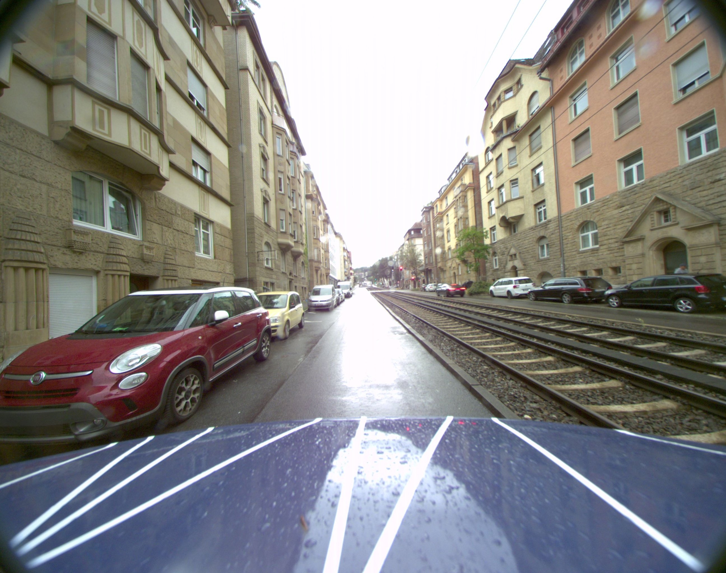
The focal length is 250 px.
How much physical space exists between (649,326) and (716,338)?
5.38 feet

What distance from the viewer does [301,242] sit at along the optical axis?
25.5m

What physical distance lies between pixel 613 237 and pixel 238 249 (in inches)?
945

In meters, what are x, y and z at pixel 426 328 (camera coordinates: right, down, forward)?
(2.39, 1.49, 9.78)

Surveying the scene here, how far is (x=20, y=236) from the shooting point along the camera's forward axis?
504 cm

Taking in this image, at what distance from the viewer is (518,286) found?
62.9ft

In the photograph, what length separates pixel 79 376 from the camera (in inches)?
96.9

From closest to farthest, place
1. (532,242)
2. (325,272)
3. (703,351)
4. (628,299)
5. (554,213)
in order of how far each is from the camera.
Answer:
1. (703,351)
2. (628,299)
3. (554,213)
4. (532,242)
5. (325,272)

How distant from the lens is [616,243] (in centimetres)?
1620

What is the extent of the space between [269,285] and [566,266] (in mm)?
23091

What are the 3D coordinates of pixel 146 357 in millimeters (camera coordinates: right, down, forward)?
(-2409, 753, 2818)

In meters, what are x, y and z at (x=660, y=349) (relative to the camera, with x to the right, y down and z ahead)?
(6.78, 1.38, 5.85)

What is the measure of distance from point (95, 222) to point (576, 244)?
2639cm

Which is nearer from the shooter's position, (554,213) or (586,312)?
(586,312)

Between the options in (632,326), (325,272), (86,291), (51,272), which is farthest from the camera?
(325,272)

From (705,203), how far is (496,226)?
19.4 m

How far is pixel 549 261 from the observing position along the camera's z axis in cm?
2208

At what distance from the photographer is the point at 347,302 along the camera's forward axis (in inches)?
1044

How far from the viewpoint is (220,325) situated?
3.84 m

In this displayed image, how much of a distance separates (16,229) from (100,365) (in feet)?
17.1

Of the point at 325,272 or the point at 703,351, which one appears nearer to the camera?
the point at 703,351

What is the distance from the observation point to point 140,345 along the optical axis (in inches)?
122

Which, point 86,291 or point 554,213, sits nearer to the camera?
point 86,291
